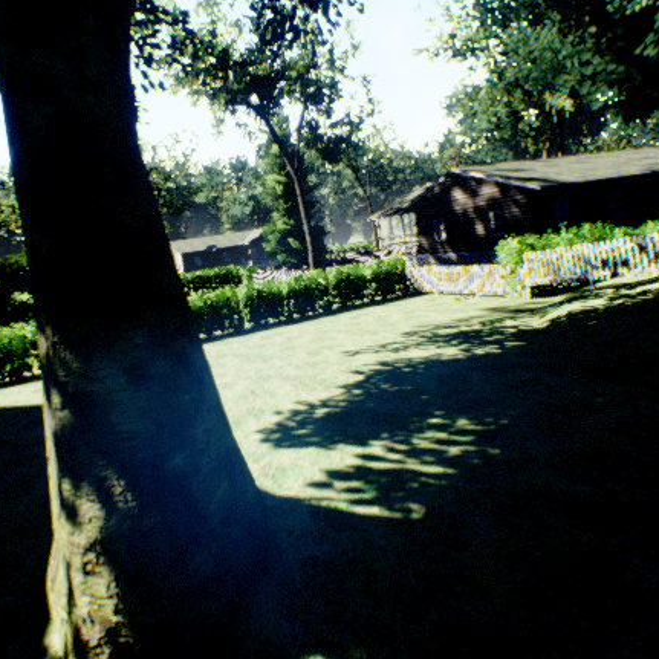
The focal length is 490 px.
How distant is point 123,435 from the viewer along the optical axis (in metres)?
4.47

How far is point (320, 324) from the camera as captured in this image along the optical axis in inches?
793

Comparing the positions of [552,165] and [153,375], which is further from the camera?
[552,165]

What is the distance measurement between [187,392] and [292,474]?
322 cm

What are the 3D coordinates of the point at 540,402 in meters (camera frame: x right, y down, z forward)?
(3.72, 1.28, 9.34)

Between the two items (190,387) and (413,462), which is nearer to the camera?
(190,387)

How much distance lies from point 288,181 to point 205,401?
4489 centimetres

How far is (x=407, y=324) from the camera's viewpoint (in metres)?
17.8

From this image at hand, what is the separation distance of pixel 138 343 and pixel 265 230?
46.8 metres

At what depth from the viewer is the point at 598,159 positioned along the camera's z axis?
36708 millimetres

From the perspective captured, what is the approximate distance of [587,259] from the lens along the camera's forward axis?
667 inches

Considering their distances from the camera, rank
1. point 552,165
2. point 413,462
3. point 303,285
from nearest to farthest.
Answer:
point 413,462
point 303,285
point 552,165

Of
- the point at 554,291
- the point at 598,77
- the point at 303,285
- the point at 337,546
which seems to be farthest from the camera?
the point at 598,77

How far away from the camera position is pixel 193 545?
457cm

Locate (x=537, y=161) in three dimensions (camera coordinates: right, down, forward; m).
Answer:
(14.66, -12.06, 35.93)

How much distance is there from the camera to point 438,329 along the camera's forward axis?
1642 centimetres

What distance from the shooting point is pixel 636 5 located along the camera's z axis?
20222 millimetres

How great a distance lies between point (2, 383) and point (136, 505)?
1609cm

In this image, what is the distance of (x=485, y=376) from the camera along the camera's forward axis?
11.1 meters

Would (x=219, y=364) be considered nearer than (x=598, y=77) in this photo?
Yes

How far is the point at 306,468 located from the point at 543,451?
3.43 meters

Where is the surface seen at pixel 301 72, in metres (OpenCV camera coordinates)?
(-1.87, -17.39, 31.91)

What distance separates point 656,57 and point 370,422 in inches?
978
